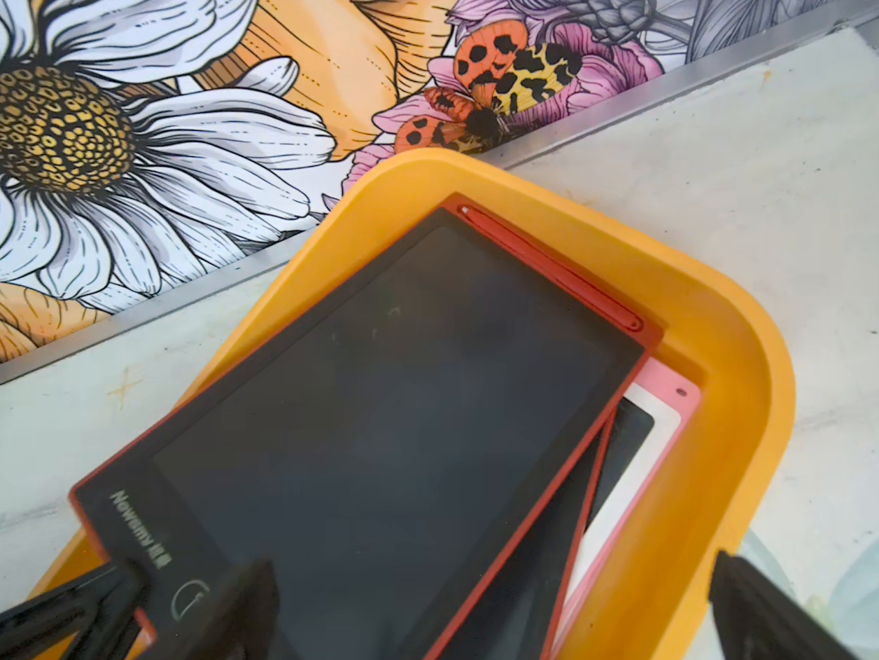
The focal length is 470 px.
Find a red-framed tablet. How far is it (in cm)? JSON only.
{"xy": [373, 457], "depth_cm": 20.3}
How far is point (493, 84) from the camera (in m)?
0.341
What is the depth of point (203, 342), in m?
0.374
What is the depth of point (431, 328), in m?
0.237
